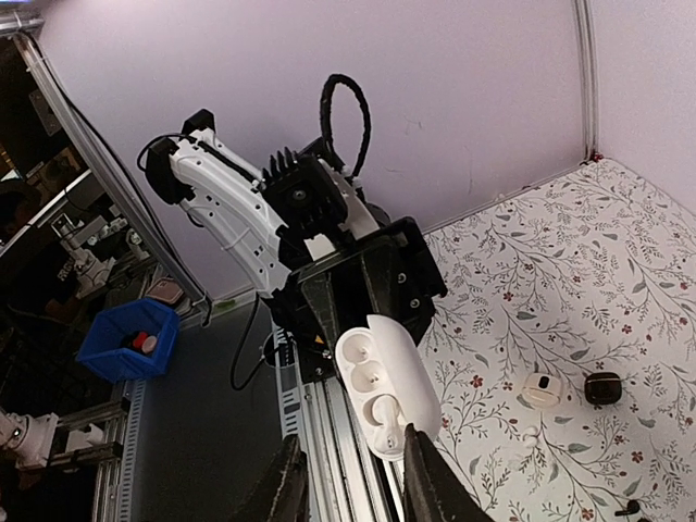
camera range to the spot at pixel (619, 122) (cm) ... 65.1
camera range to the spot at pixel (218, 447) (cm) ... 54.2
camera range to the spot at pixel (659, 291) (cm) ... 45.7
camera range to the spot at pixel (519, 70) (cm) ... 65.5
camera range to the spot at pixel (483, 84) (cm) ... 66.4
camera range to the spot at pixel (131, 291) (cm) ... 104.9
